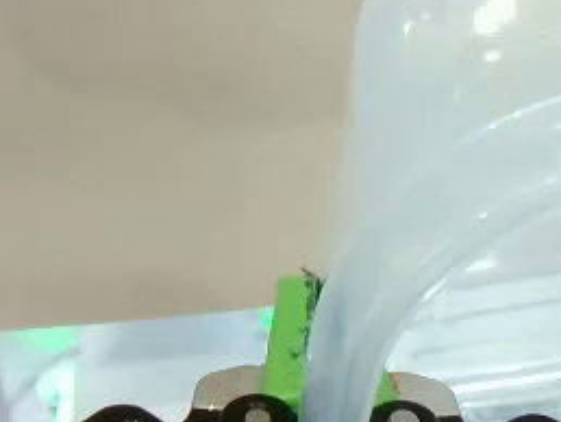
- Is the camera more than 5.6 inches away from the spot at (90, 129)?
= yes
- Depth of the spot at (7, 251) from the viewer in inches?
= 13.3
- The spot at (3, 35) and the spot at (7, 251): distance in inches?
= 4.0
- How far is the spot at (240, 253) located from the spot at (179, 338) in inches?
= 6.2
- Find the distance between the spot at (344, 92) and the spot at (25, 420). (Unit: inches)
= 14.6
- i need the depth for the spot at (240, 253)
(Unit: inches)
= 14.1
